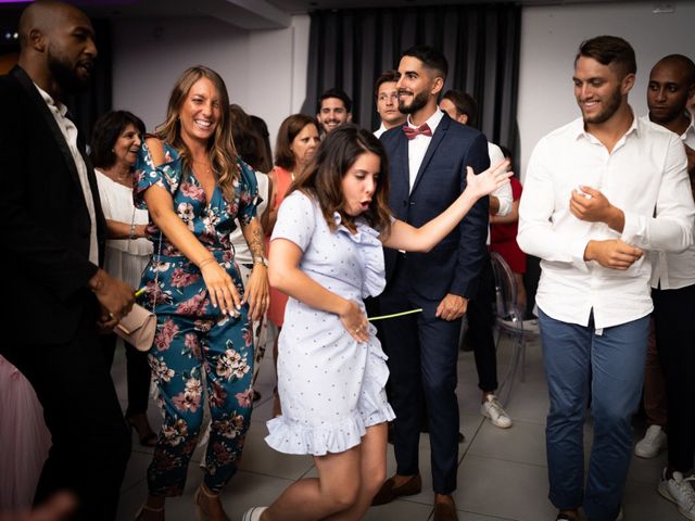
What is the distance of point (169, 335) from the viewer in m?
2.31

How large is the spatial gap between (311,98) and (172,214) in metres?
5.07

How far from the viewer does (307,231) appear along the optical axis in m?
2.00

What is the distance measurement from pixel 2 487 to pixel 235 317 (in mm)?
1040

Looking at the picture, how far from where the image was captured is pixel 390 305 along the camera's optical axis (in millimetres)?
2805

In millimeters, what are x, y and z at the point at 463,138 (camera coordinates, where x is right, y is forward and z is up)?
(461, 2672, 487)

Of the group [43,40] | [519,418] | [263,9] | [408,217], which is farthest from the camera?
[263,9]

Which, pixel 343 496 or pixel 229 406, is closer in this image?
pixel 343 496

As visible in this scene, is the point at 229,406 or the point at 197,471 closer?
the point at 229,406

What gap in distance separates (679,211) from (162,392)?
1.92 meters

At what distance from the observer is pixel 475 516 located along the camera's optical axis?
108 inches

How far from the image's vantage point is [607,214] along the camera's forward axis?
2223 mm

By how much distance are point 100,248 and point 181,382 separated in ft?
1.77

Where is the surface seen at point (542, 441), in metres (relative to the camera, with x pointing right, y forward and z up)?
(1.04, 3.56, -0.96)

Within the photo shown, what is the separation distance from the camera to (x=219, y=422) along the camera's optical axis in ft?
7.99

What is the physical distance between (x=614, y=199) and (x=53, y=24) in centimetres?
191

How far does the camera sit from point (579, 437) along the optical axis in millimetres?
2521

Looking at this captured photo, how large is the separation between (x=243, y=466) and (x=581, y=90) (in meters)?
2.19

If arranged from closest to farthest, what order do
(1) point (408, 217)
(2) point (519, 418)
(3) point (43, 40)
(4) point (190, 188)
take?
(3) point (43, 40) < (4) point (190, 188) < (1) point (408, 217) < (2) point (519, 418)

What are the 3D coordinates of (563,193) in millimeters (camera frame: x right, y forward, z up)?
(795, 2469, 246)

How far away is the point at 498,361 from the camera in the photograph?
521 centimetres

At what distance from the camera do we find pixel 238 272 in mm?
2441
